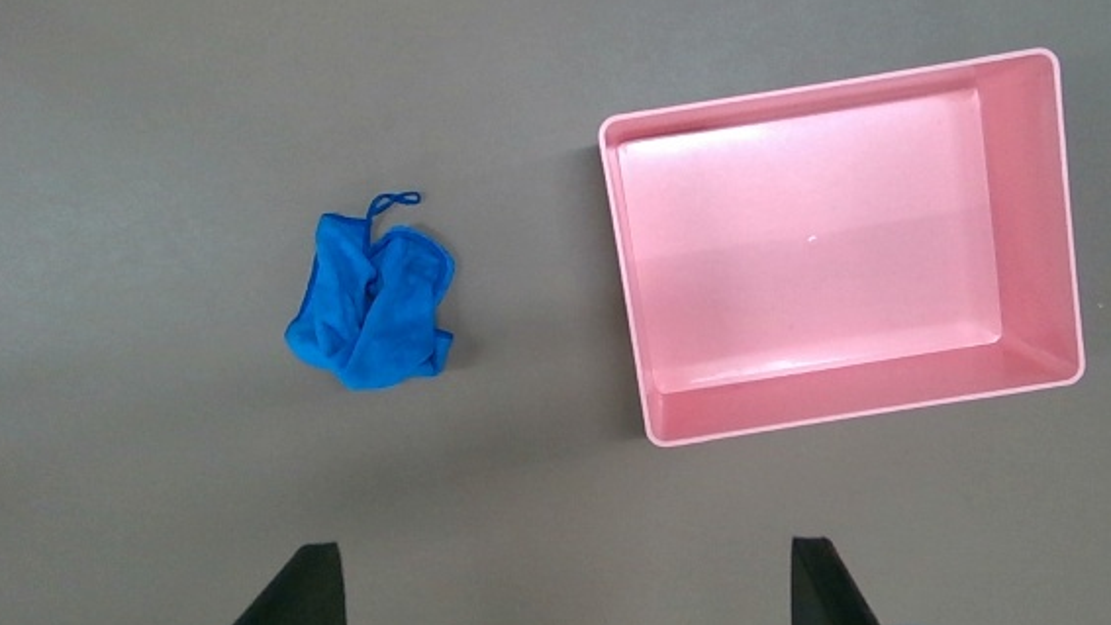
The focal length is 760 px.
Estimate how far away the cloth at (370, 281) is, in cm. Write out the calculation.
Real span ≈ 15.6 cm
Opposite edges: (367, 389), (373, 201)
Span in the image = √((373 - 367)² + (389 - 201)²) = 188 px
Depth = focal length · real span / span in the image = 760 · 15.6 / 188 = 63.1 cm
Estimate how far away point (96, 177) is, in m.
0.632
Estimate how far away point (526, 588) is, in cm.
67.5
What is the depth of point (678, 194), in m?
0.626
